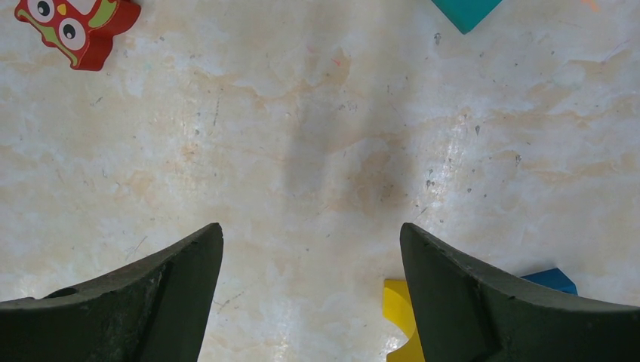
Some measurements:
Query: Robot self-check: advance 7 inches in gripper direction; still short of the red owl-faced block at (x=78, y=24)? Reply YES or NO.
Result: NO
Query: Does the blue block at (x=549, y=278) lie on the left-hand or right-hand side of the gripper?
Result: right
Query: Can you see if the red owl-faced block at (x=78, y=24) is left of the fingertips? Reply YES or NO.
Result: YES
Query: Is the yellow block at (x=396, y=301) to the gripper's left or to its right?
Result: right
Query: The teal block at (x=465, y=15), left or right of the fingertips, and how much in inches? A rough figure will do. Positive means right.
Result: +3
Query: The teal block at (x=465, y=15): still ahead of the fingertips after they advance 8 inches in the direction they face? Reply YES or NO.
Result: NO
